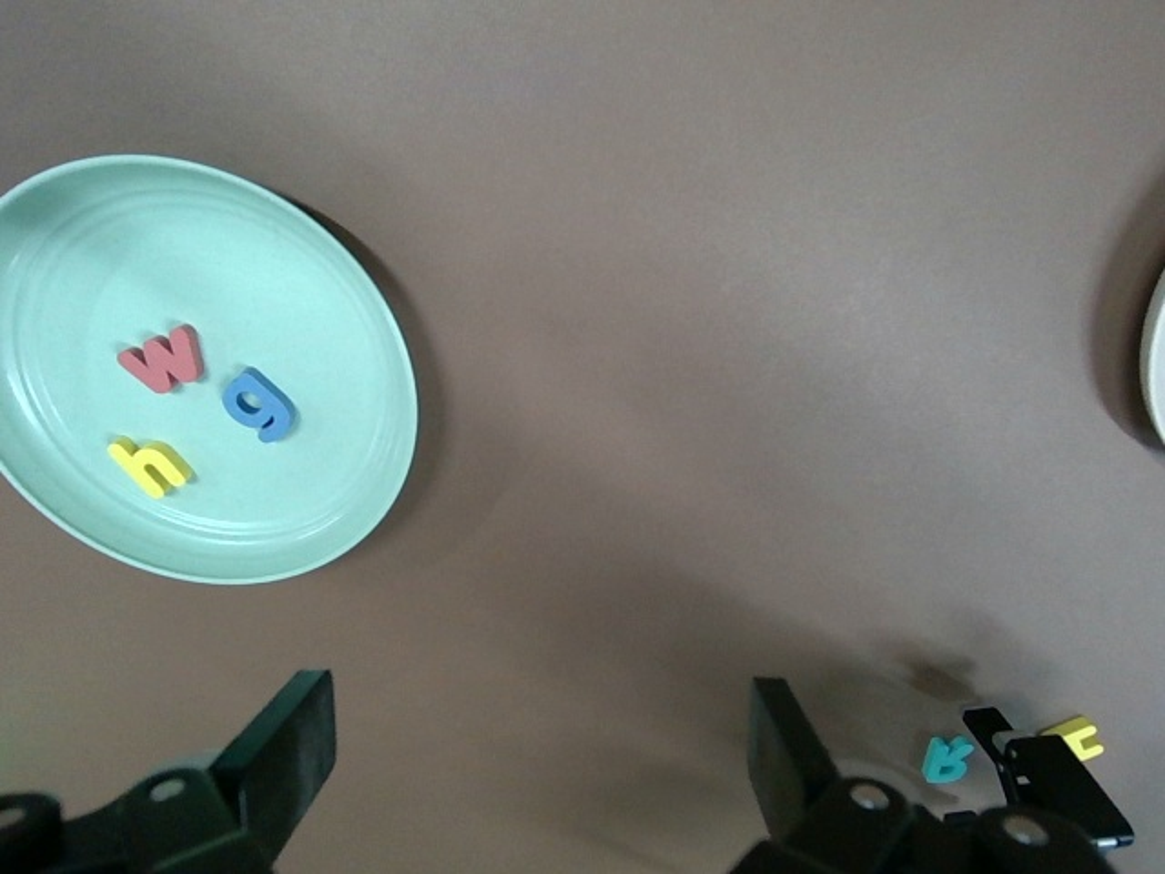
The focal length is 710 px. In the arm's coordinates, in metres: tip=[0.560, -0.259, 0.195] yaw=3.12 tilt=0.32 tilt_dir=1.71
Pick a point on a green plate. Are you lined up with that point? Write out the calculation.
Green plate: pixel (328, 292)
Going straight down, the gripper lands at: (545, 413)
Error right in the image: about -0.094 m
Error up in the image: about 0.063 m
Image right, in the arm's axes = (cos(yaw), sin(yaw)) = (cos(3.12), sin(3.12)) = (-1.000, 0.022)
Image up, in the arm's axes = (-sin(yaw), cos(yaw)) = (-0.022, -1.000)
Move = error right * image right + error up * image up = -0.094 * (-1.000, 0.022) + 0.063 * (-0.022, -1.000) = (0.093, -0.065) m
Target = tip + move = (0.560, -0.259) + (0.093, -0.065) = (0.653, -0.324) m
Length of the move = sqrt(0.093^2 + (-0.065)^2) = 0.113 m
Lined up (within 0.02 m)? 0.113 >= 0.02, so no
